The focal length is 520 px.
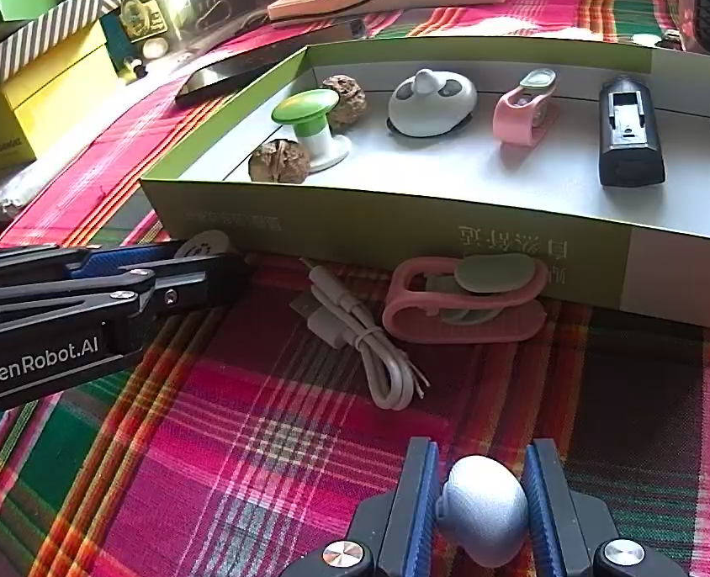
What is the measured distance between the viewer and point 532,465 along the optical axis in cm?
10.1

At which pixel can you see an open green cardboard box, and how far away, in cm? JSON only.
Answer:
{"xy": [396, 224], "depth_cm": 16.4}

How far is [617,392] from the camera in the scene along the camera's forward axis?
0.422ft

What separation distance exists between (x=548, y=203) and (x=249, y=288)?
0.12 meters

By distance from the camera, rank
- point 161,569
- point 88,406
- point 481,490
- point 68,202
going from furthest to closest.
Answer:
point 68,202
point 88,406
point 161,569
point 481,490

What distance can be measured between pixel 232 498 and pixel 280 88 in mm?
232

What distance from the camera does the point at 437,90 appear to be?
0.24 metres

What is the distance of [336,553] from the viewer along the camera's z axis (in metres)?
0.08

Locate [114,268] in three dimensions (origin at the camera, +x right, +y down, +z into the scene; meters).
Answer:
(-0.094, -0.009, 0.185)

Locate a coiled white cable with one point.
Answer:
[367, 341]

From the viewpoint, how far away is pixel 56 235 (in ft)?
1.01

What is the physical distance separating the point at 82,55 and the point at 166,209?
1.339 ft

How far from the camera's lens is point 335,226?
0.18 metres

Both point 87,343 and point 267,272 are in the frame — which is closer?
point 87,343

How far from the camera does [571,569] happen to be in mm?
66

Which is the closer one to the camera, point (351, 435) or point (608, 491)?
point (608, 491)

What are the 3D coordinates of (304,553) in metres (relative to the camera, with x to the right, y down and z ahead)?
(-0.016, 0.068, 0.124)

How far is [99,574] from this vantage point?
0.437 feet

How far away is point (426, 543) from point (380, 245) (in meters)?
0.11
